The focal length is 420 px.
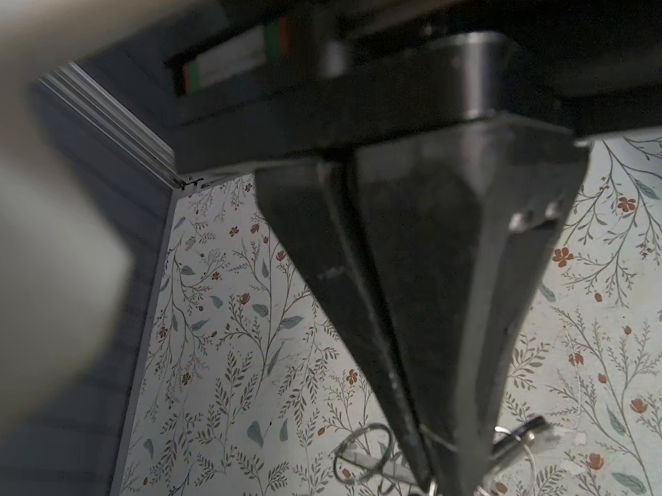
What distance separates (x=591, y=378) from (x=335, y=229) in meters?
0.381

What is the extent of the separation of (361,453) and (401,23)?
1.388ft

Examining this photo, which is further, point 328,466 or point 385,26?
point 328,466

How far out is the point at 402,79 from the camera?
55 millimetres

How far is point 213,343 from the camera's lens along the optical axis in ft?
1.894

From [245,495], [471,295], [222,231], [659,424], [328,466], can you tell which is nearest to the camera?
[471,295]

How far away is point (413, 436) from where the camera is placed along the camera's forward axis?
87 millimetres

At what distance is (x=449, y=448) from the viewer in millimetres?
81

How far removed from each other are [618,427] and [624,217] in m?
0.190

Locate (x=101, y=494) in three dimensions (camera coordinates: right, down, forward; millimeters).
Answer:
(-308, 312, 563)

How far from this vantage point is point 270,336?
21.18 inches

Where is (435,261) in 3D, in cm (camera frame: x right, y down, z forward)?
(1.5, 0.2, 6.1)

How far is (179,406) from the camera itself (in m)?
0.555

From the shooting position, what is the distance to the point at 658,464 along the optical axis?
1.003 feet

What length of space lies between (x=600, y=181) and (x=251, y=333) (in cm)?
43.9

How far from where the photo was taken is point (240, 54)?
7.6 centimetres

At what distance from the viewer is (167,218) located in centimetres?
76.6

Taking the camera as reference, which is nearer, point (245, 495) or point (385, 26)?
point (385, 26)

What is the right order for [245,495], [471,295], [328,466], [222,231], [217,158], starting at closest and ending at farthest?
1. [471,295]
2. [217,158]
3. [328,466]
4. [245,495]
5. [222,231]

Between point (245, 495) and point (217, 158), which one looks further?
point (245, 495)

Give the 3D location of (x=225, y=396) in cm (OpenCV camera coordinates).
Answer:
(-13.2, 17.7, 52.8)

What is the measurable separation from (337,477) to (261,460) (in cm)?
9.9

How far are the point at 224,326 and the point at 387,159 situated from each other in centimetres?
55.7
